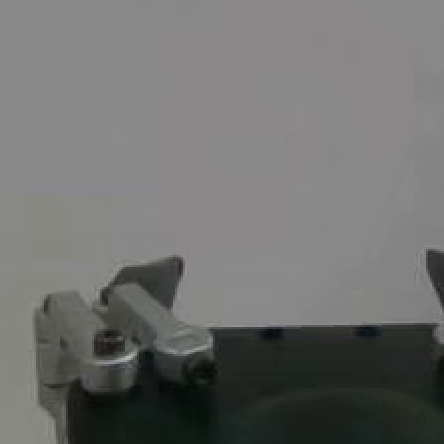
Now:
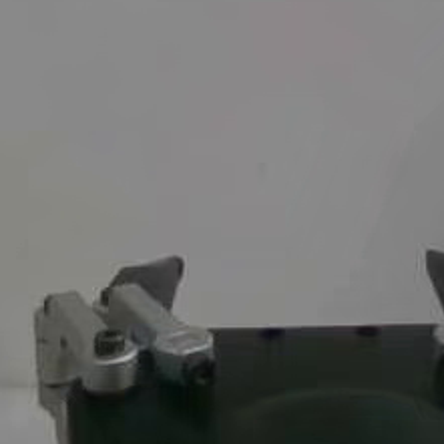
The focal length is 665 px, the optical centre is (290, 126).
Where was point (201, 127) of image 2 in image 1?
[170, 213]
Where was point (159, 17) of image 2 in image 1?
[123, 100]
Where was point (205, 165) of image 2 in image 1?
[176, 254]
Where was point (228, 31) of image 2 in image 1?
[195, 111]
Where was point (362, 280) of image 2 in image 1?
hidden
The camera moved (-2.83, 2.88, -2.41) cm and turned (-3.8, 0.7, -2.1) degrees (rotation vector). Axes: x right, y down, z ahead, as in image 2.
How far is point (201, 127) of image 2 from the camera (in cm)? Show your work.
Match in image 1: (170, 213)
Lens distortion: small
Corrected for the turn = (170, 213) rotated by (3.8, -0.7, 2.1) degrees = (160, 164)
Disparity in x = 160 - 201 = -41 px
Pixels from centre = 160 - 290 = -130 px
Depth = (focal length * move right - pixels from centre * move ahead) / disparity = (665 * (-2.83) - (-130) * (-2.41)) / (-41) = (-1881.95 - 313.3) / (-41) = -2195.25 / (-41) = 53.5 cm
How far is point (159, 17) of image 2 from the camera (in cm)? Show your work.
Match in image 1: (123, 100)
Lens distortion: small
Corrected for the turn = (123, 100) rotated by (3.8, -0.7, 2.1) degrees = (115, 49)
Disparity in x = 115 - 159 = -44 px
Pixels from centre = 115 - 290 = -175 px
Depth = (focal length * move right - pixels from centre * move ahead) / disparity = (665 * (-2.83) - (-175) * (-2.41)) / (-44) = (-1881.95 - 421.75) / (-44) = -2303.7 / (-44) = 52.4 cm
